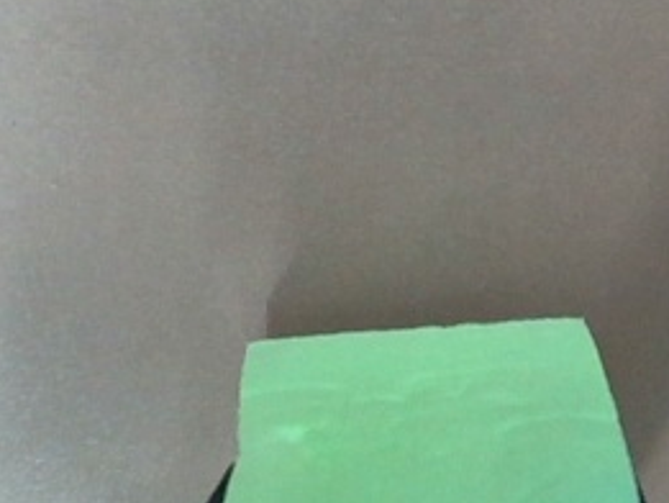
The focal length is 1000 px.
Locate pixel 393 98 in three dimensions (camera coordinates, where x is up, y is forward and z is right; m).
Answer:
(0.028, 0.179, 0.011)

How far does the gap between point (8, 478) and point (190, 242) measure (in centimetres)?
5.5

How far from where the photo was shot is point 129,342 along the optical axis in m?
0.189

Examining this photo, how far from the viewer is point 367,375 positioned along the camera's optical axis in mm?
160

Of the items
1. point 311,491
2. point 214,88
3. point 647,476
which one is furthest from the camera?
point 647,476

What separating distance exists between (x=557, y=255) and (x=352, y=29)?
57 millimetres

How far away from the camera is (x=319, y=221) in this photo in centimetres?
18.4

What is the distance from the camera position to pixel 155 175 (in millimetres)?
181

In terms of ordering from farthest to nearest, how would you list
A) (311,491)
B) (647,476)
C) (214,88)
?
(647,476)
(214,88)
(311,491)

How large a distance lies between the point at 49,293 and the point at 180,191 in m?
0.029

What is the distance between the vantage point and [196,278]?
186 mm

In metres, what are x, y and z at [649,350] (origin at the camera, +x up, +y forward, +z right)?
(-0.020, 0.193, 0.063)

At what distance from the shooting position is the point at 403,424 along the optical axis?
0.148 m

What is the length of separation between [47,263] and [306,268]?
0.045 m

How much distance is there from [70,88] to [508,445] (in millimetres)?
96

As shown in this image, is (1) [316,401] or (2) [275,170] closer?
(1) [316,401]

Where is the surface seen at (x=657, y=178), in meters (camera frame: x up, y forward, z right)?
(0.014, 0.184, 0.062)

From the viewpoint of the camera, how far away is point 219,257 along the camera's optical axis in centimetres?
18.6

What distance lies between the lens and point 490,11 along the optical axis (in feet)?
0.575

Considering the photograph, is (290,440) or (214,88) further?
(214,88)

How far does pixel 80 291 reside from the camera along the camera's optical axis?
0.611ft

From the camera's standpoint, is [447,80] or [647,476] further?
[647,476]
